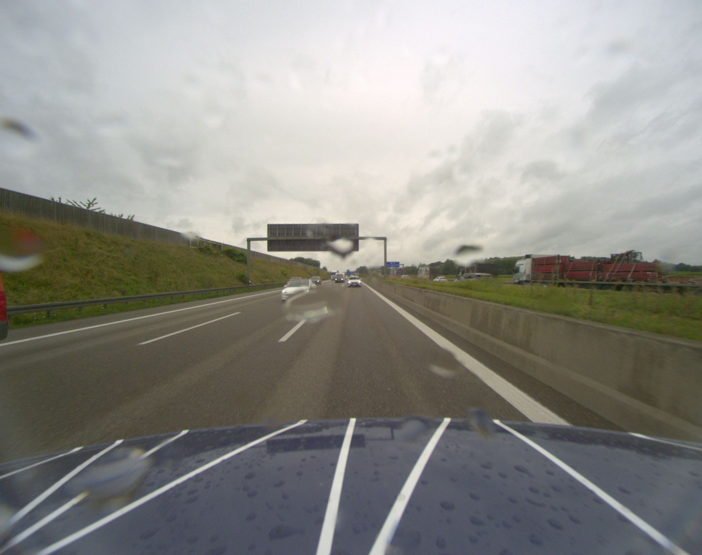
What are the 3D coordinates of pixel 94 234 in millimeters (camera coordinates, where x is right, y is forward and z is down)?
(-23588, 25898, -3943)

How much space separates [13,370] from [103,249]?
23896 millimetres

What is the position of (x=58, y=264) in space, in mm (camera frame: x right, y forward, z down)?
(-19138, 18459, -848)

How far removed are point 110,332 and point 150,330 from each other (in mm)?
1253

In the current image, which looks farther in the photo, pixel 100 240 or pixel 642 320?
pixel 100 240

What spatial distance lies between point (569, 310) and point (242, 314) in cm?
1241

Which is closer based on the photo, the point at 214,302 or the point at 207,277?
the point at 214,302

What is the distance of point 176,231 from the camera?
130ft

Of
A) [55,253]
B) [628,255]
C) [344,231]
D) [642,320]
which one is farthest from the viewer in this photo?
[344,231]

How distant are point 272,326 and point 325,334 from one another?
8.41ft

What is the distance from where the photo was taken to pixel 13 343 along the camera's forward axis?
5.70m

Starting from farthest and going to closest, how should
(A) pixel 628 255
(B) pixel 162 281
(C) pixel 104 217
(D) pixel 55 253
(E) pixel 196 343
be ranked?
(C) pixel 104 217
(B) pixel 162 281
(D) pixel 55 253
(A) pixel 628 255
(E) pixel 196 343

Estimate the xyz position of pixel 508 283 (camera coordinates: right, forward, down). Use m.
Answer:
(10.37, 18.34, 0.38)

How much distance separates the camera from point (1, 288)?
5506mm

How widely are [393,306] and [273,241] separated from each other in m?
33.1

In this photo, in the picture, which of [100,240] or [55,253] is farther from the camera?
[100,240]

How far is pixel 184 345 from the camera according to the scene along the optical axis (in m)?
7.14

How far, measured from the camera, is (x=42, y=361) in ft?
20.0

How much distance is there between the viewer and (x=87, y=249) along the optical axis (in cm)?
2269

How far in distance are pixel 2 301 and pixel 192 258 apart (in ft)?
112

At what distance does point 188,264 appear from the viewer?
112ft

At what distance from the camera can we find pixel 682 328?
150 inches

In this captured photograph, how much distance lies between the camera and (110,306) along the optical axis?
1516cm
